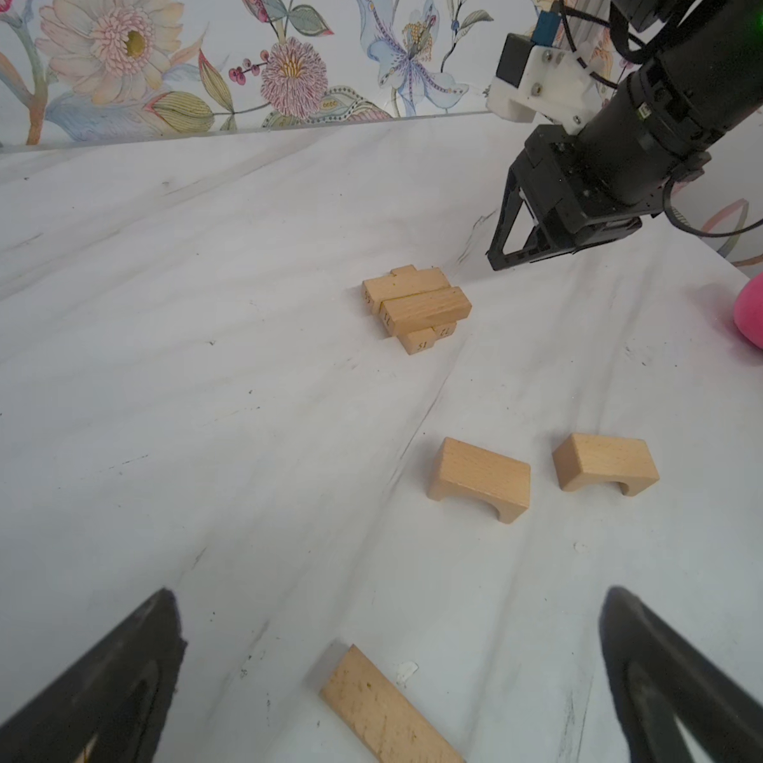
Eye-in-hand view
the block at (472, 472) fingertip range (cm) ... 18.5
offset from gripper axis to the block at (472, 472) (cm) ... right 5.3; down 8.8
